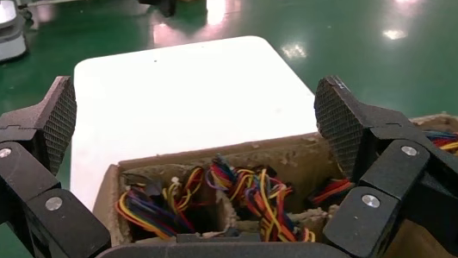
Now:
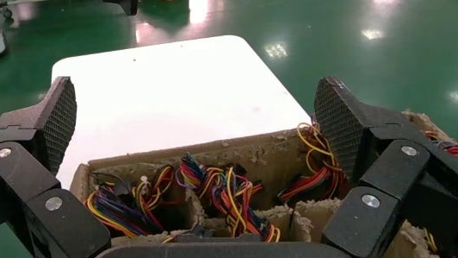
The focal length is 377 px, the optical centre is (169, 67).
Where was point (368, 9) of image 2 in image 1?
[391, 9]
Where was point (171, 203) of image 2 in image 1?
[201, 204]
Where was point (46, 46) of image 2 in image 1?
[65, 47]
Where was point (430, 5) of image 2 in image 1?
[456, 4]
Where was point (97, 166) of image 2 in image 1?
[127, 167]
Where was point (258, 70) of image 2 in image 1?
[281, 71]
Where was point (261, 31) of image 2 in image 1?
[280, 32]
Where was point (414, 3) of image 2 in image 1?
[439, 2]
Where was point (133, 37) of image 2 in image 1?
[151, 38]
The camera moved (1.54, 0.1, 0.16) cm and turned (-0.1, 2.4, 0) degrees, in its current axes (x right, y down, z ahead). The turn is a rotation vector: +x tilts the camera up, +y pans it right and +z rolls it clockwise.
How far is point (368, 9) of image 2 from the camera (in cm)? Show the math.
Same point in image 1: (391, 9)
Lens distortion: small
Without the rotation = (391, 9) rotated by (0.1, -2.4, 0) degrees = (370, 10)
Disparity in x = 370 − 368 = 2 px, too small to triangulate
Depth ≈ 280.9 cm
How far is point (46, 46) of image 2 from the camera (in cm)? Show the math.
Same point in image 1: (65, 47)
Lens distortion: small
Without the rotation = (65, 47) rotated by (0.1, -2.4, 0) degrees = (48, 46)
Disparity in x = 48 − 46 = 2 px, too small to triangulate
Depth ≈ 245.1 cm
